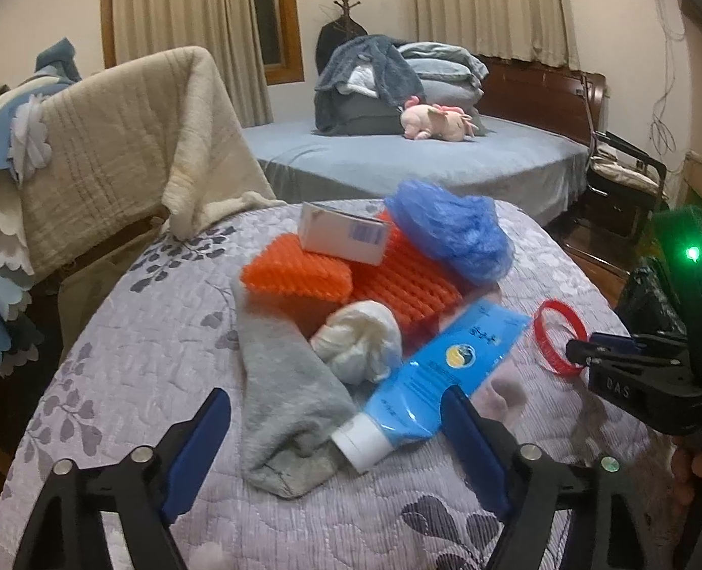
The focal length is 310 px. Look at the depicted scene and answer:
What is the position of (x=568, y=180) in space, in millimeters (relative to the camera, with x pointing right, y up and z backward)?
(1161, 578, -1287)

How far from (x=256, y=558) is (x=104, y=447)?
138 mm

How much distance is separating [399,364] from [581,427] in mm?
141

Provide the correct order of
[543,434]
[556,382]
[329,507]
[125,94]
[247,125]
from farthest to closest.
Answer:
[247,125] → [125,94] → [556,382] → [543,434] → [329,507]

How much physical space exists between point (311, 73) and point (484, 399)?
3029 mm

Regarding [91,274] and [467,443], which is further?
[91,274]

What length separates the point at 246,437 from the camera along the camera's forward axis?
0.14 m

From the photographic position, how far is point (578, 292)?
258 millimetres

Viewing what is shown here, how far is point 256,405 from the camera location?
0.493 ft

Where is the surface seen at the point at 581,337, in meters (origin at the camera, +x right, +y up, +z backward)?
(0.197, -0.040, -0.207)

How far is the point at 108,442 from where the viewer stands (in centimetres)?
14.9

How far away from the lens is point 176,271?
32.7 cm

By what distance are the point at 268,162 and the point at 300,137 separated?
1.145ft

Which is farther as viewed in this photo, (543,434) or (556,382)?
(556,382)

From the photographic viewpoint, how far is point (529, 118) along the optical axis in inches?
72.00

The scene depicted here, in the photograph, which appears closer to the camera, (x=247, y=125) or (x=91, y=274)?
(x=91, y=274)

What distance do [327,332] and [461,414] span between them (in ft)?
0.31

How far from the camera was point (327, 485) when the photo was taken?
14.2 centimetres

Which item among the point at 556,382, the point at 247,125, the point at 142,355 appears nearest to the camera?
the point at 556,382

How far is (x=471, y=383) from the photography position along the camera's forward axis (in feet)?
0.51

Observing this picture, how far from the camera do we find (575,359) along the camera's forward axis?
18.7 centimetres

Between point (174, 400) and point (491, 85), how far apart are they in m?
2.77

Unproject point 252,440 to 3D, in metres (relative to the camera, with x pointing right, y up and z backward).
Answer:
(-0.050, -0.080, -0.140)
